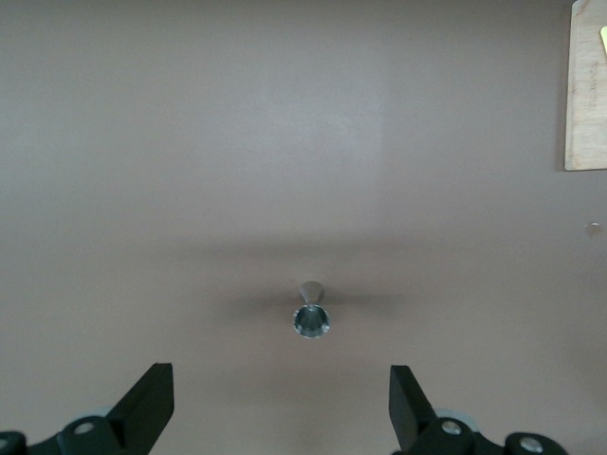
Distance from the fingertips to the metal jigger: 337 mm.
